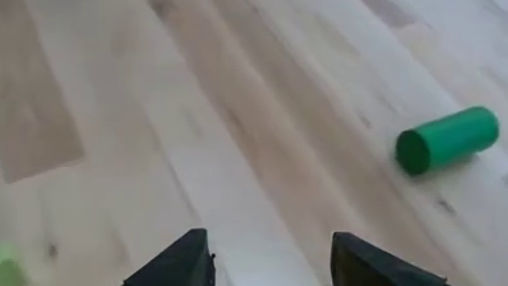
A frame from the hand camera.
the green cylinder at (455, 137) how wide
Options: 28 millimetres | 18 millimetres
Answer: 28 millimetres
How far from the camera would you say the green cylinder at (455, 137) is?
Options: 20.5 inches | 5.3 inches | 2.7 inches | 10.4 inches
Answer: 10.4 inches
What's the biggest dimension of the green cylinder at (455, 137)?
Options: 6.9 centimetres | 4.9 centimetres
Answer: 6.9 centimetres
